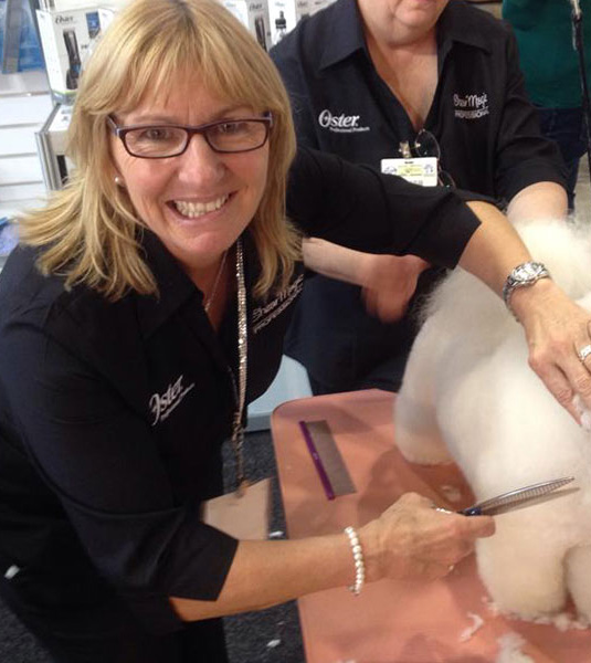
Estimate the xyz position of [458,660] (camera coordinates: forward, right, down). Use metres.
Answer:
(0.72, 0.16, 0.32)

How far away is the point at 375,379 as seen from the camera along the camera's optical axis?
4.17 ft

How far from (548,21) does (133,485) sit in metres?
1.57

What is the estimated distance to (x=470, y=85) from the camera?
1.17m

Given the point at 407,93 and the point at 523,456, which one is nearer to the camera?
the point at 523,456

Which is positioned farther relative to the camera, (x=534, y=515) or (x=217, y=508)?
(x=217, y=508)

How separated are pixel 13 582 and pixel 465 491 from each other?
540 millimetres

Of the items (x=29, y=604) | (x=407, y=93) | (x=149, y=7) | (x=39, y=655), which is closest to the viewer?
(x=149, y=7)

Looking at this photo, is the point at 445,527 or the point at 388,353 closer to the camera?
the point at 445,527

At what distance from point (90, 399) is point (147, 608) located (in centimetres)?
22

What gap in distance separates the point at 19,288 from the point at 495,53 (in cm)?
87

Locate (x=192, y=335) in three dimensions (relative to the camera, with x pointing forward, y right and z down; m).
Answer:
(0.73, -0.10, 0.00)

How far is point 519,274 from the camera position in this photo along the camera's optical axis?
0.79 meters

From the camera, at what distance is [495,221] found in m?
0.91

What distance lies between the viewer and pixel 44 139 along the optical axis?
1456 millimetres

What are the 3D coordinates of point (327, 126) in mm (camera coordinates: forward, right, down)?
(1140, 49, -315)

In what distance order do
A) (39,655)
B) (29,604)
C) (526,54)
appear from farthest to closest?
(526,54)
(39,655)
(29,604)

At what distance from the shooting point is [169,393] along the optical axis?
72 centimetres

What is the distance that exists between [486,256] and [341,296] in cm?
41

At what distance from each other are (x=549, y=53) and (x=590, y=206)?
4.53 ft

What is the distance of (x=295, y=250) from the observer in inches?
34.0

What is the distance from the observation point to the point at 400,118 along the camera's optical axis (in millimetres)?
1136

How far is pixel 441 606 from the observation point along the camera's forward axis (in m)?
0.78
